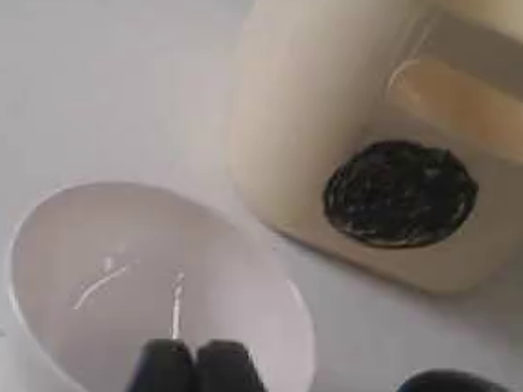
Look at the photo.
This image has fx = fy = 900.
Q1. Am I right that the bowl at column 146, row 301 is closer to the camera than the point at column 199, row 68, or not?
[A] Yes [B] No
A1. A

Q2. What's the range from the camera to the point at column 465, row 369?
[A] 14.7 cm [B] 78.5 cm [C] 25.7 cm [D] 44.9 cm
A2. D

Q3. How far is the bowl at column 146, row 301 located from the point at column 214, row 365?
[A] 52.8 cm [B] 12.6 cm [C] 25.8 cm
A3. C

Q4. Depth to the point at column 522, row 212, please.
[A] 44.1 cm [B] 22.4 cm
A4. A

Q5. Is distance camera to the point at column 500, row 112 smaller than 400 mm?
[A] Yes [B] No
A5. B

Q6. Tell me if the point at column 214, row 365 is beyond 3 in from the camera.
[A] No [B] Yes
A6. B

